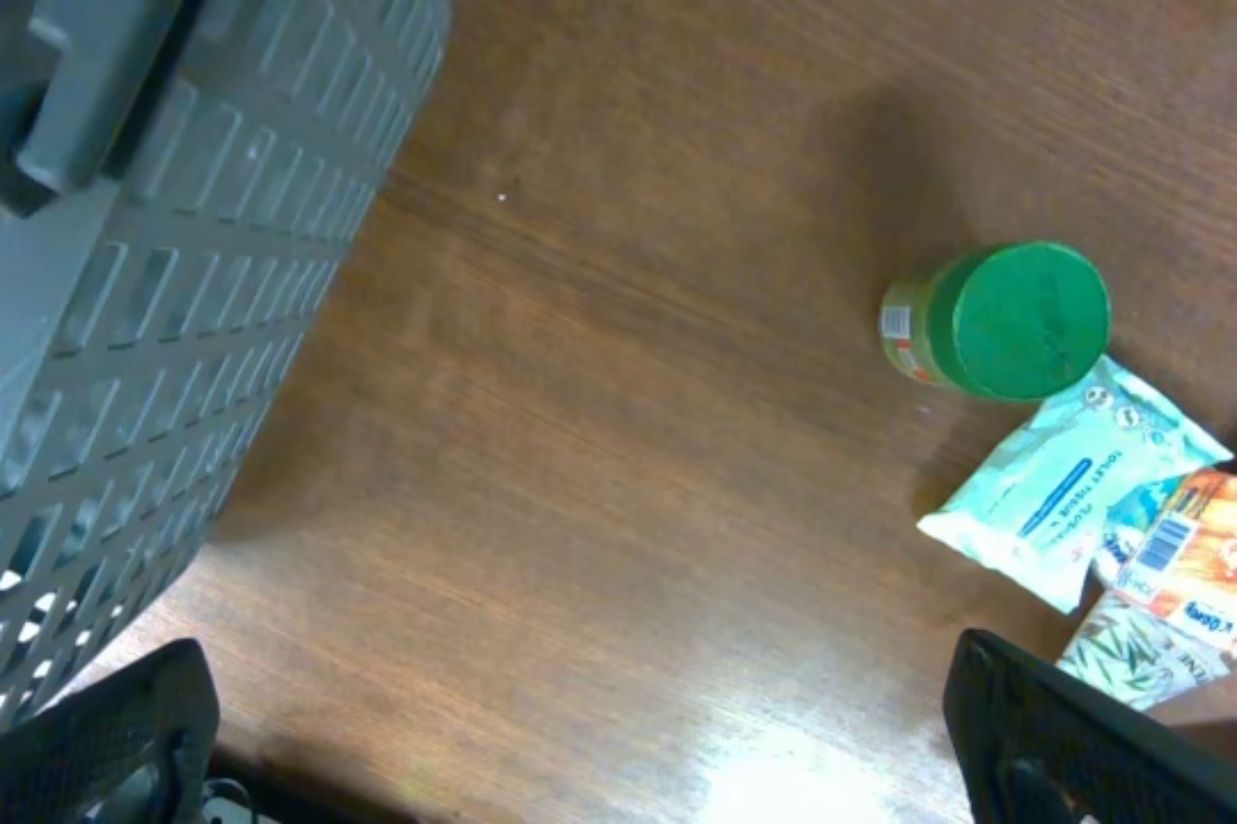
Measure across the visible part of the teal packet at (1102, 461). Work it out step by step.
Actual span: about 11.6 cm
Edge pixels: (992, 569), (1167, 400)
Span in pixels = sqrt((1167 - 992)^2 + (569 - 400)^2) = 243 px
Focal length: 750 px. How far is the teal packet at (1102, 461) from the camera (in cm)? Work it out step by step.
Distance = focal length * actual span / span in pixels = 750 * 11.6 / 243 = 35.8 cm
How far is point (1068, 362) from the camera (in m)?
0.304
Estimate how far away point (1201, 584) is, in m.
0.351
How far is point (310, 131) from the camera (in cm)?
22.4
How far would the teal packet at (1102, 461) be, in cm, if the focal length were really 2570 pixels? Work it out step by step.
Distance = focal length * actual span / span in pixels = 2570 * 11.6 / 243 = 122.7 cm
